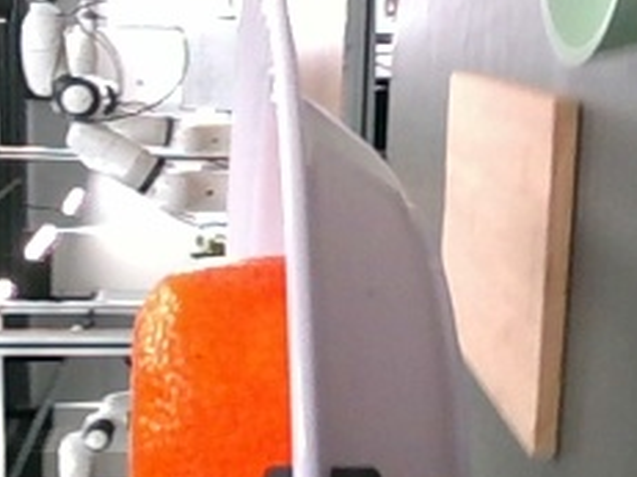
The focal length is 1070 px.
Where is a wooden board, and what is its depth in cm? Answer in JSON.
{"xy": [514, 136], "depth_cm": 77.2}
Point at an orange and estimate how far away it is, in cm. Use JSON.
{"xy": [213, 329], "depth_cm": 20.0}
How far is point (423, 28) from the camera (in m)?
1.229
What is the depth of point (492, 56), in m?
0.903
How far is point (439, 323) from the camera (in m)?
0.191
